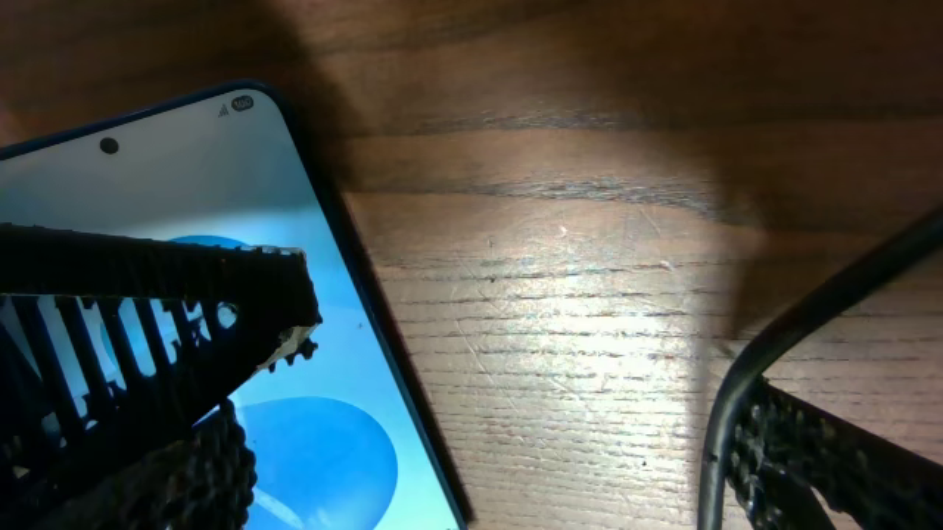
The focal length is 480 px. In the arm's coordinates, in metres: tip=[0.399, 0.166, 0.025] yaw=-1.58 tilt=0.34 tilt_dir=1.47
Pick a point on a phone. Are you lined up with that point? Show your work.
Phone: pixel (184, 171)
Spot straight below the gripper: (510, 349)
Error right in the picture ~ -0.090 m
Error up in the picture ~ 0.042 m
Picture right, in the arm's axes = (cos(yaw), sin(yaw)) = (cos(-1.58), sin(-1.58)) = (-0.009, -1.000)
Picture up, in the arm's axes = (-sin(yaw), cos(yaw)) = (1.000, -0.009)
Move = error right * picture right + error up * picture up = -0.090 * (-0.009, -1.000) + 0.042 * (1.000, -0.009) = (0.043, 0.090) m
New position = tip + move = (0.399, 0.166) + (0.043, 0.090) = (0.442, 0.256) m
Distance to move = sqrt(0.043**2 + 0.090**2) = 0.100 m
Lined up (within 0.02 m)? 0.100 >= 0.02, so no
